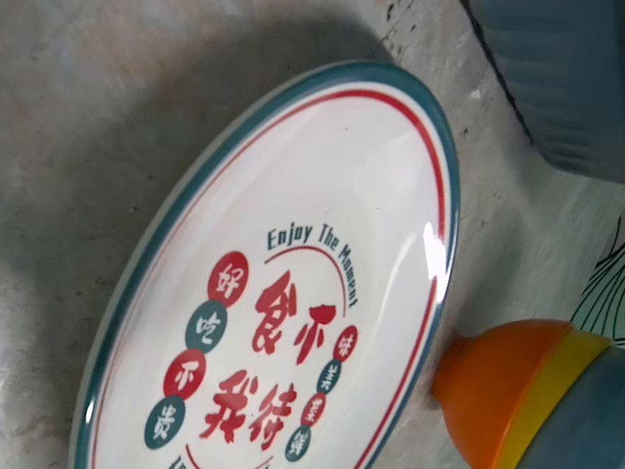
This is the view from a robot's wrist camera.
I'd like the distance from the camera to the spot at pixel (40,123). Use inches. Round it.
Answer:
4 inches
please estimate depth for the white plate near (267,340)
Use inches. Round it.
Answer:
7 inches
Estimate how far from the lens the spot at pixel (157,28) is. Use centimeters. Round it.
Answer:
12 centimeters
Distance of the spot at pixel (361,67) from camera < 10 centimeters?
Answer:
no
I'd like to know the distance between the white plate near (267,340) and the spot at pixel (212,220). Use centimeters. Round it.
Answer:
6 centimeters
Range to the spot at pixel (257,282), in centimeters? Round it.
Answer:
16 centimeters
